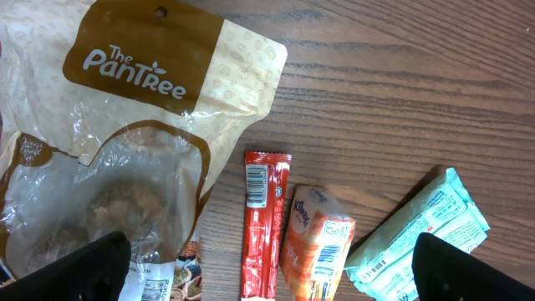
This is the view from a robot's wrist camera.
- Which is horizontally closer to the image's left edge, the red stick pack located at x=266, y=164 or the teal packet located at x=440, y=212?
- The red stick pack.
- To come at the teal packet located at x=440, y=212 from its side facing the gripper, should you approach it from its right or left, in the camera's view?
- Left.
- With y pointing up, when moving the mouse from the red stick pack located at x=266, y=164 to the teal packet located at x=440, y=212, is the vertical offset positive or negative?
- Negative.
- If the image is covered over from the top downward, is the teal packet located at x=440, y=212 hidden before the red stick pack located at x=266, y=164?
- No.
